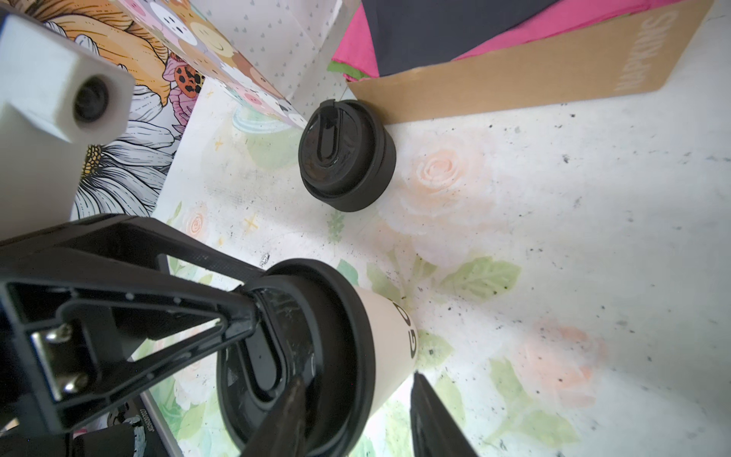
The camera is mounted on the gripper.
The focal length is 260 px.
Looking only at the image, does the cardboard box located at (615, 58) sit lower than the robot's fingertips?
No.
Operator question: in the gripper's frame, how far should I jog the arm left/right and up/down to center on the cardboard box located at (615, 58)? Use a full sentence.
To center the cardboard box located at (615, 58) on the tool axis, the gripper moves 5.6 in right and 4.3 in up.
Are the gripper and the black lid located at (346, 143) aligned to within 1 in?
No
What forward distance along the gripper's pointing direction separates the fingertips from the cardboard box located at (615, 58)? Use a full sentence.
The approach depth from the fingertips to the cardboard box located at (615, 58) is about 4.3 in.
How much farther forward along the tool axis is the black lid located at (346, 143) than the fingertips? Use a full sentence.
Only counting the approach direction, the black lid located at (346, 143) is forward of the fingertip plane by 6.4 in.
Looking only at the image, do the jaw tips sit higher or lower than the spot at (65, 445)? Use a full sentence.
In the image, the jaw tips appear higher than the spot at (65, 445).
